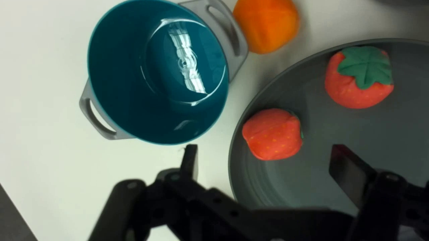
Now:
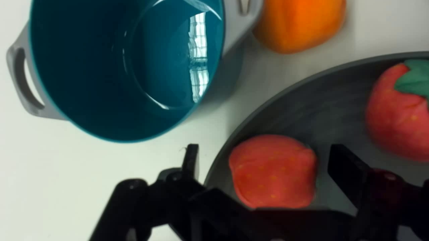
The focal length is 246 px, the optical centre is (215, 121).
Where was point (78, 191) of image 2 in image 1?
[133, 176]
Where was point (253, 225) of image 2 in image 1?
on the gripper
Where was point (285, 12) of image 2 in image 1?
[260, 32]
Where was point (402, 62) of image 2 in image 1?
[341, 50]
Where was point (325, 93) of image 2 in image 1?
[297, 75]
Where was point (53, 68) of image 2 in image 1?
[112, 105]
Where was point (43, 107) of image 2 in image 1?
[115, 133]
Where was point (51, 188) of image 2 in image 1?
[111, 178]
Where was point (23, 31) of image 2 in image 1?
[86, 85]
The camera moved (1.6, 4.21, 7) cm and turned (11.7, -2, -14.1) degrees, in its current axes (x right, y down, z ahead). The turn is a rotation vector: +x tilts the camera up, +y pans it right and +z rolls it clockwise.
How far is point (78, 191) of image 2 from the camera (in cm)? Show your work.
In image 1: (133, 176)
Lens distortion: small
Corrected for the turn = (133, 176) rotated by (-11.7, 2, 14.1) degrees = (120, 208)
Disparity in x = 120 − 78 = 42 px
Pixels from centre = 120 − 215 = -95 px
Depth = (focal length × move right − pixels from centre × move ahead) / disparity = (246 × 1.6 − (-95) × 7) / 42 = (393.6 − (-665)) / 42 = 1058.6 / 42 = 25.2 cm
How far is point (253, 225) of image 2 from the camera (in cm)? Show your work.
In image 1: it moves with the camera, so can't triangulate
Depth ≈ 7.7 cm
